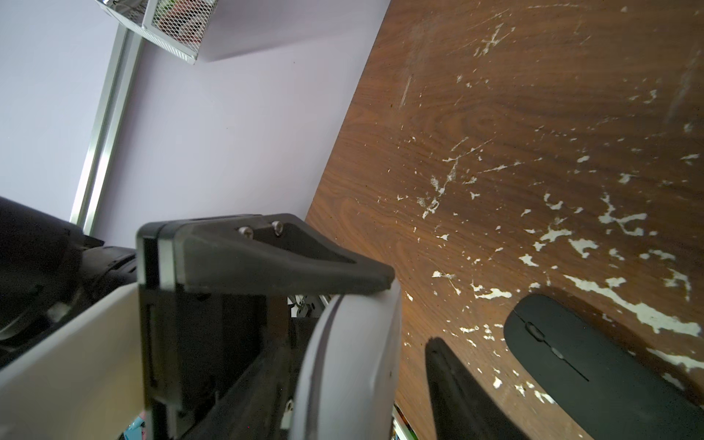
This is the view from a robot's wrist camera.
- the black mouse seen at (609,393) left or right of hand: right
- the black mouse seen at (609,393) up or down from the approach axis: down
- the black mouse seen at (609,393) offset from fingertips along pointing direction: 3 cm
